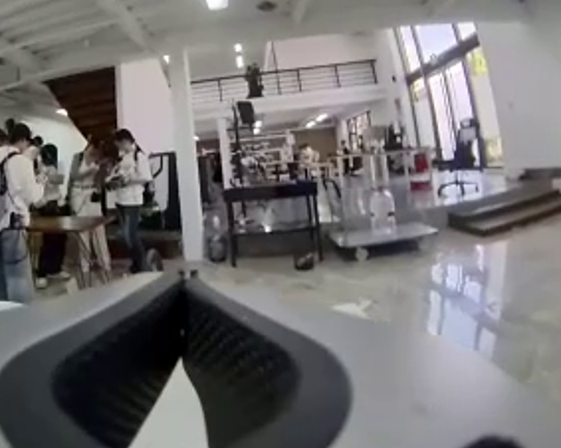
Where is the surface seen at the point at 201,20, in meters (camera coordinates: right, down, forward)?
(-0.833, -2.385, 2.893)

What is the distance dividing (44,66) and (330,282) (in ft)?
14.643

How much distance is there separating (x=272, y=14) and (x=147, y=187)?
102.77 inches

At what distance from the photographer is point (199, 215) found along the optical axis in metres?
3.537

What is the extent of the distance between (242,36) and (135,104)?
1839 mm

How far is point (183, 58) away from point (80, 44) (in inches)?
57.74

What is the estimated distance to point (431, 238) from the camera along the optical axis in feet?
12.195

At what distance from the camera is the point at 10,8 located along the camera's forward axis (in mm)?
1559

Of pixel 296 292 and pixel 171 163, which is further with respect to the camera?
pixel 171 163

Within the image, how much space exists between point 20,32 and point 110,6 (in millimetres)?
1411

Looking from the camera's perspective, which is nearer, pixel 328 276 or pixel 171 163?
pixel 328 276

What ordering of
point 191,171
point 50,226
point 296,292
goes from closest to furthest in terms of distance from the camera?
point 50,226 → point 296,292 → point 191,171

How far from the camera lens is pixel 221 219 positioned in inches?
151.30

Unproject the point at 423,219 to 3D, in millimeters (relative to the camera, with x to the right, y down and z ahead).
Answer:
(1814, 5, 3957)

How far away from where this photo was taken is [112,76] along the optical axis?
11.832ft

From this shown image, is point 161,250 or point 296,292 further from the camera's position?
point 161,250

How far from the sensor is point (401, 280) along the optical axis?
109.35 inches

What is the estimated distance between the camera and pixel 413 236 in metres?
3.302

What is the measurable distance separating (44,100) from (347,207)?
5.060 m

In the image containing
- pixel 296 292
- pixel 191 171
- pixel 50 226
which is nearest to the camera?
pixel 50 226

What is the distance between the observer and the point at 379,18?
328.6 cm

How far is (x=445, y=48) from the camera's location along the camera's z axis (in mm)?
4264

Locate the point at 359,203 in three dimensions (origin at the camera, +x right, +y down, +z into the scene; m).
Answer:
(0.887, -0.209, 3.501)
